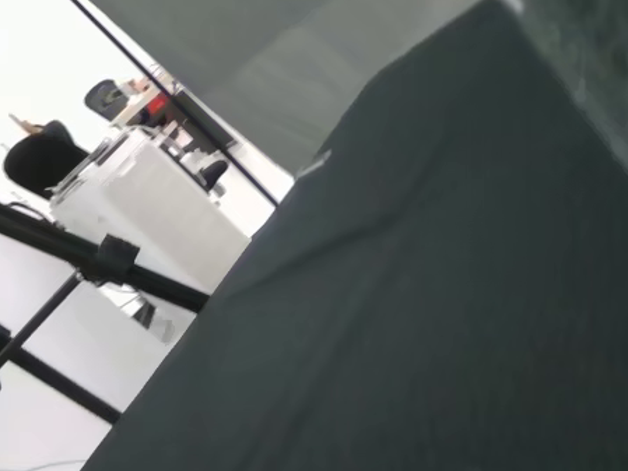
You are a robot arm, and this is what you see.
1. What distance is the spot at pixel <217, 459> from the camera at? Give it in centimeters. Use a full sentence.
From the viewpoint of this photo, the spot at pixel <217, 459> is 45.7 cm away.
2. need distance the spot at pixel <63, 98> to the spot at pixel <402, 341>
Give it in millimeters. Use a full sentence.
The 3D distance between the spot at pixel <63, 98> and the spot at pixel <402, 341> comes to 8300 mm.
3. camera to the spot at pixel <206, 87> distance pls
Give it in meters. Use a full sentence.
Measured from the camera, the spot at pixel <206, 87> is 2.496 m away.
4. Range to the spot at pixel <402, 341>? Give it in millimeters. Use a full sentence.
Along the camera's viewing axis, the spot at pixel <402, 341> is 402 mm out.
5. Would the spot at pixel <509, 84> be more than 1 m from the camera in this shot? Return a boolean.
False
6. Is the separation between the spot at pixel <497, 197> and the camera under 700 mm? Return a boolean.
True
